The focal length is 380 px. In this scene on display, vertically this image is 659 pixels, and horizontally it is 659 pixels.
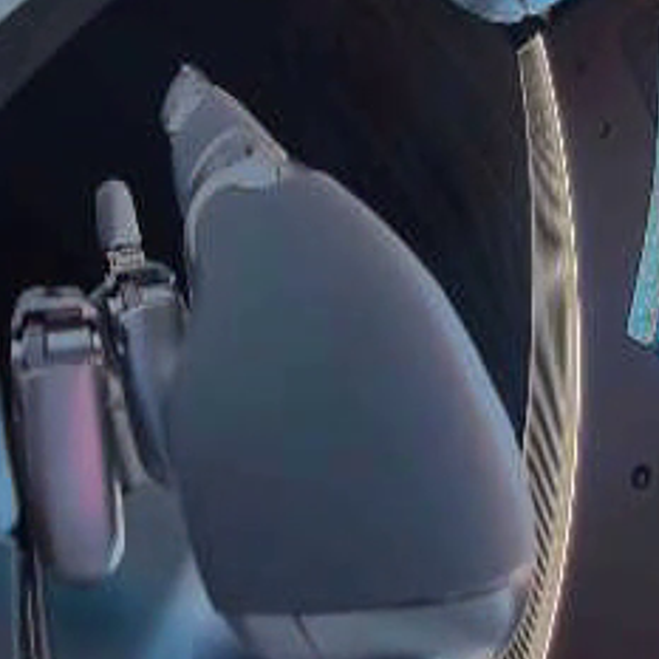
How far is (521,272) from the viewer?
147.1 cm

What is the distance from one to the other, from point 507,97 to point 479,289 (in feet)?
3.62

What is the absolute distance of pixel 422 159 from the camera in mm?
1178

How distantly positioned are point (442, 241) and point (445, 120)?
17.39 inches

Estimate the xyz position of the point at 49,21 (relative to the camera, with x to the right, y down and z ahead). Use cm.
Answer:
(-22.1, -20.2, 20.9)

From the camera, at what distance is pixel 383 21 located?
1222 mm

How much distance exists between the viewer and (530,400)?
4.485 feet

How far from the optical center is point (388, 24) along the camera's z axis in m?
1.24

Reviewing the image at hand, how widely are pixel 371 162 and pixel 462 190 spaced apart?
44.1cm

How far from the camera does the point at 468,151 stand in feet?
4.52

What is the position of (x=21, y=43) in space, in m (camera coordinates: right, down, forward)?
(-0.230, -0.174, 0.190)

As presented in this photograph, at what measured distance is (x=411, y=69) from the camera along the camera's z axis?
125.8 centimetres

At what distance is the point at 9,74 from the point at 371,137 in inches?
38.06

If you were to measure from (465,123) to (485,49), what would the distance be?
0.70m

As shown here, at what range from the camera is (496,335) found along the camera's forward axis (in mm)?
1274

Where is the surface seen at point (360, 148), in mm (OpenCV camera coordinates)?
(96, -391, 1007)

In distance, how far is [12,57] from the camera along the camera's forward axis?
0.19m

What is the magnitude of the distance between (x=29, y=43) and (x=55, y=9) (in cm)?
3.2
